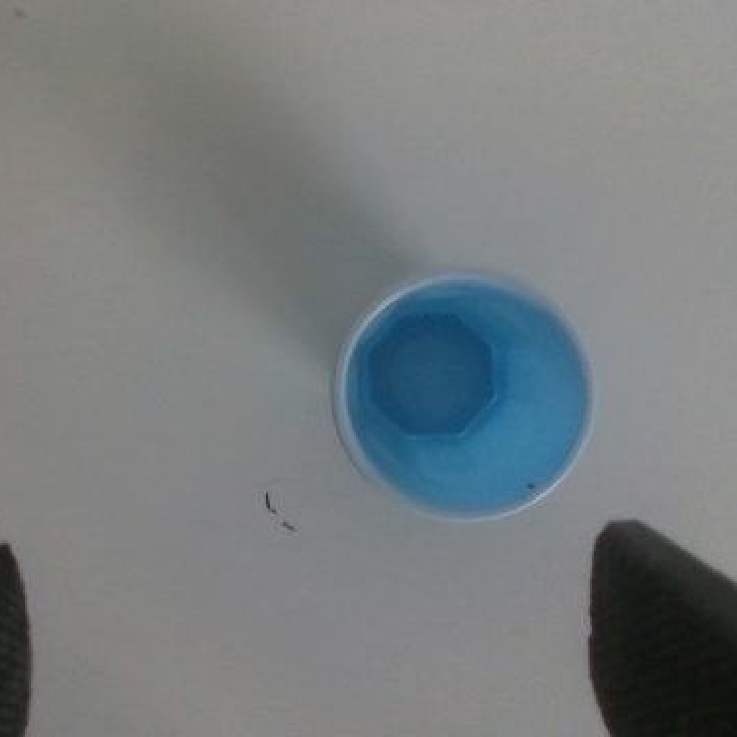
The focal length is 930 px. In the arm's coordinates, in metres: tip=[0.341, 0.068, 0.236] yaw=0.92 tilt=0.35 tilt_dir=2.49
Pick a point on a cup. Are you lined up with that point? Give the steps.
Cup: pixel (463, 398)
Where the gripper would land: (300, 447)
Error right in the image ≈ 0.059 m
Error up in the image ≈ 0.016 m
Image right, in the arm's axes = (cos(yaw), sin(yaw)) = (cos(0.92), sin(0.92)) = (0.606, 0.796)
Image up, in the arm's axes = (-sin(yaw), cos(yaw)) = (-0.796, 0.606)
Move = error right × image right + error up × image up = 0.059 × (0.606, 0.796) + 0.016 × (-0.796, 0.606) = (0.023, 0.057) m
Target = tip + move = (0.341, 0.068) + (0.023, 0.057) = (0.364, 0.125) m
Distance to move = √(0.023² + 0.057²) = 0.061 m
Lined up (within 0.02 m)? 0.061 ≥ 0.02, so no
